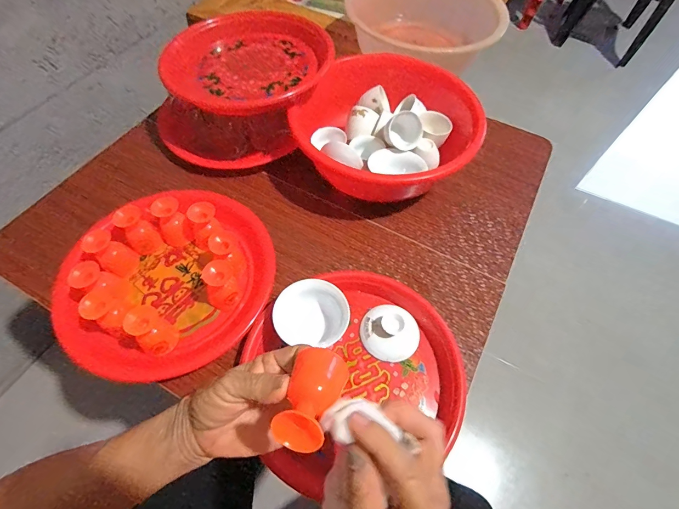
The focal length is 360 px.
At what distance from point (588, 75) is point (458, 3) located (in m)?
1.453

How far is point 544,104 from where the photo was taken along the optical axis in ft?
6.196

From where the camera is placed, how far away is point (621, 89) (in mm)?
1875

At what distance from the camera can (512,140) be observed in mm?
610

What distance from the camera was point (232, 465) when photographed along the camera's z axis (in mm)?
516

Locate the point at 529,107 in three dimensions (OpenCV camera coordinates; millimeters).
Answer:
(1017, -788, 1927)

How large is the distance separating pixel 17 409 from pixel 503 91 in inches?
95.76

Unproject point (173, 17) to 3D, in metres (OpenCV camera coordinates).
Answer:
(-0.411, -0.587, 0.891)

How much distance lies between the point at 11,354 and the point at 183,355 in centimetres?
79.0

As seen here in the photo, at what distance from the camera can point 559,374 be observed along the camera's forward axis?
3.004 ft

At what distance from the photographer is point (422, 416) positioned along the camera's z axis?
24.6cm

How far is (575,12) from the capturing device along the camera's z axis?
5.818ft

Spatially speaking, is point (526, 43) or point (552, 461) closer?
point (552, 461)

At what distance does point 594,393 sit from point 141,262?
3.215 ft

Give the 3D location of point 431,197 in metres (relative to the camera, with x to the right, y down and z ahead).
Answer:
(0.143, -0.089, 0.558)

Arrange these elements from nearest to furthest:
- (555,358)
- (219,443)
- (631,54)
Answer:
(219,443)
(555,358)
(631,54)

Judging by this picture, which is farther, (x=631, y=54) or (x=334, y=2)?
(x=631, y=54)

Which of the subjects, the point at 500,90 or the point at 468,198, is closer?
the point at 468,198

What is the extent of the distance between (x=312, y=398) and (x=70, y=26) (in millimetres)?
875

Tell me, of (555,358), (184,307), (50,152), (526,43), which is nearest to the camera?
(184,307)

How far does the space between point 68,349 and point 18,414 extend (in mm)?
827

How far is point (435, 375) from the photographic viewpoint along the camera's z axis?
1.371 feet

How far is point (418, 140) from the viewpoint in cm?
53.9
